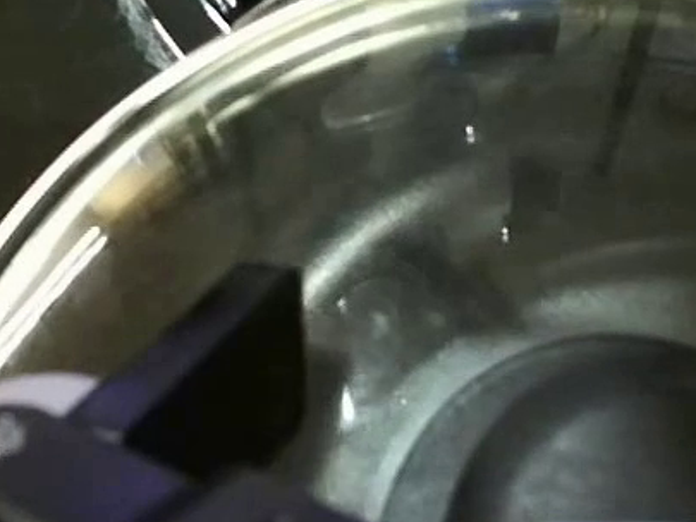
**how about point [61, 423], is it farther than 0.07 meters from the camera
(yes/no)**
Yes

